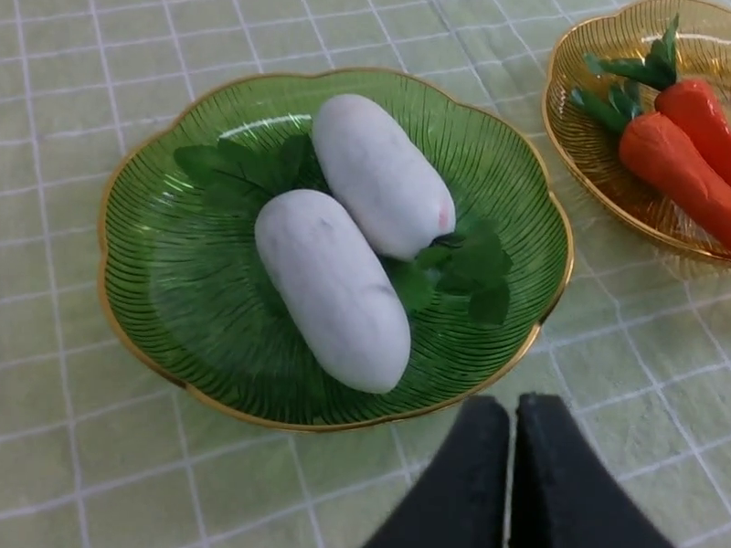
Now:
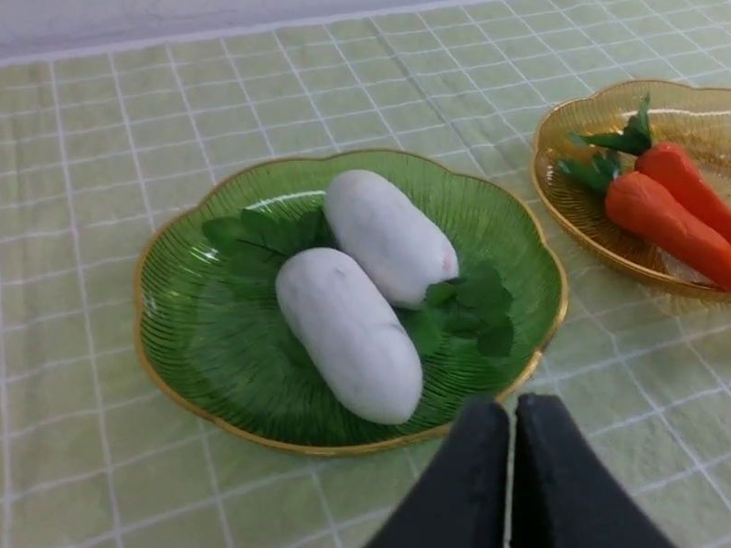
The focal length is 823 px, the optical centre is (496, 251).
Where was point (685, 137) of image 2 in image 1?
[712, 66]
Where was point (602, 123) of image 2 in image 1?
[624, 47]
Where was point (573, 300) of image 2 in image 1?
[577, 258]
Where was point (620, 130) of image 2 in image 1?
[643, 57]
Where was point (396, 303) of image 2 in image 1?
[385, 257]
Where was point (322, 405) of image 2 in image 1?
[302, 361]
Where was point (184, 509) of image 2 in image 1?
[151, 473]
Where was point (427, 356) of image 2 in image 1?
[416, 313]
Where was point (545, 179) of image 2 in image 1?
[556, 111]
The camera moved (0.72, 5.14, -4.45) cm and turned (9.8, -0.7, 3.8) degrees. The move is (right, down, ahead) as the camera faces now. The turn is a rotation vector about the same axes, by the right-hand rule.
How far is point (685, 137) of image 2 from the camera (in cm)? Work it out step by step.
Same point in image 1: (712, 66)
Lens distortion: small
Without the rotation = (712, 66) rotated by (-9.8, 0.7, -3.8) degrees = (709, 195)
Disparity in y = 195 − 137 = 58 px
Pixels from centre = 195 − 251 = -56 px
Depth = (focal length × move down − pixels from centre × move ahead) ÷ disparity = (823 × 5.14 − (-56) × (-4.45)) ÷ 58 = (4230.22 − 249.2) ÷ 58 = 3981.02 ÷ 58 = 68.6 cm
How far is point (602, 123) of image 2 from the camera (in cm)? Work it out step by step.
Same point in image 1: (624, 47)
Lens distortion: small
Without the rotation = (624, 47) rotated by (-9.8, 0.7, -3.8) degrees = (622, 183)
Disparity in y = 183 − 123 = 60 px
Pixels from centre = 183 − 251 = -68 px
Depth = (focal length × move down − pixels from centre × move ahead) ÷ disparity = (823 × 5.14 − (-68) × (-4.45)) ÷ 60 = (4230.22 − 302.6) ÷ 60 = 3927.62 ÷ 60 = 65.5 cm
